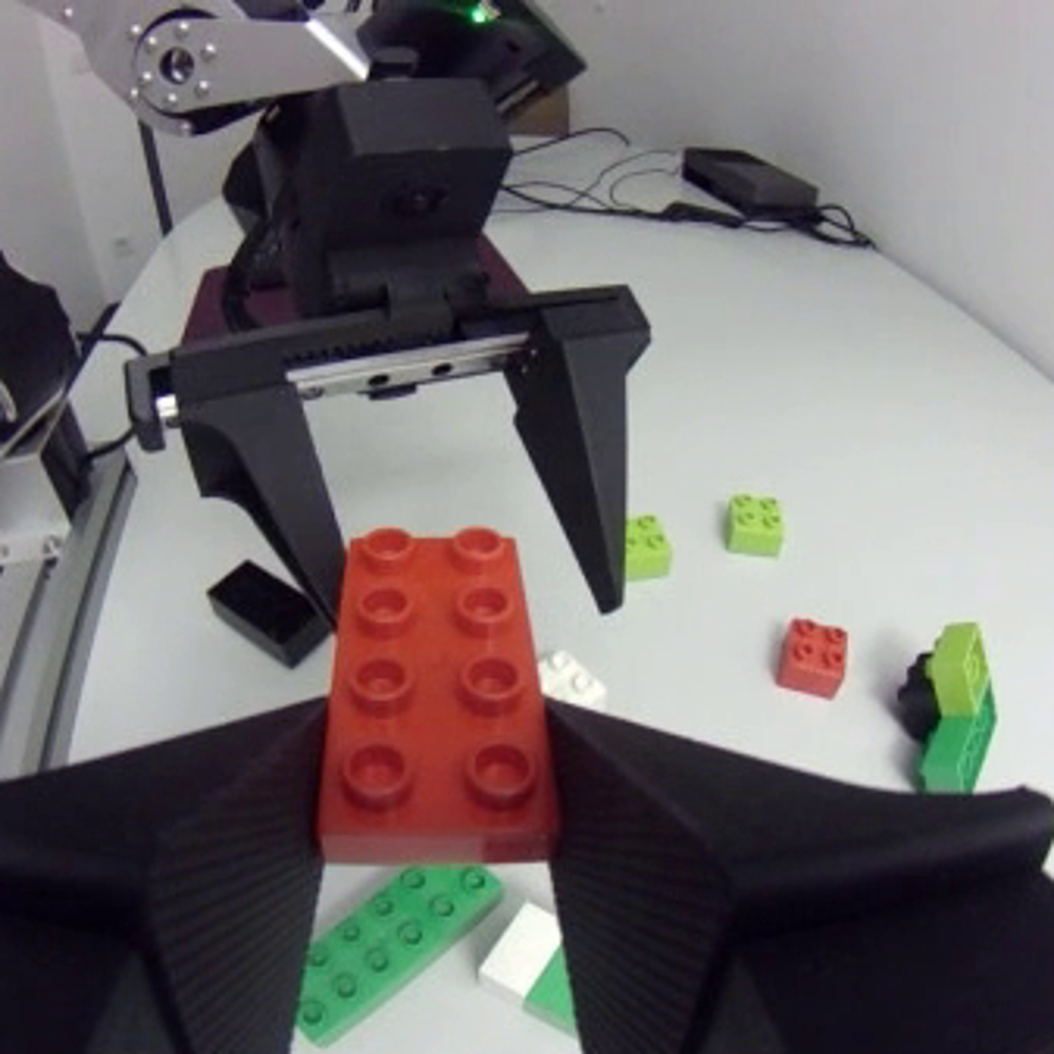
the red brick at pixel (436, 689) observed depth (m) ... 0.10
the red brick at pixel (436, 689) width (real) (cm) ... 3
